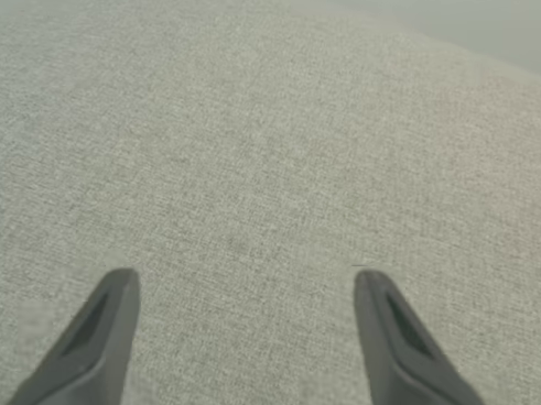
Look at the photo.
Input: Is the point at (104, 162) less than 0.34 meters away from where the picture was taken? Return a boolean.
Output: true
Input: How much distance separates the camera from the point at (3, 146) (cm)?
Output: It's 22 centimeters away.
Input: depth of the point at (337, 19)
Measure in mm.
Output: Close to 423 millimeters.
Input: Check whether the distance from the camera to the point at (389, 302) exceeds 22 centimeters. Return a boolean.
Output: false
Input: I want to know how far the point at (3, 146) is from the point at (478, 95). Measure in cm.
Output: I'd say 29 centimeters.
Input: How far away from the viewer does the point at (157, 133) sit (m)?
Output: 0.25 meters, roughly.
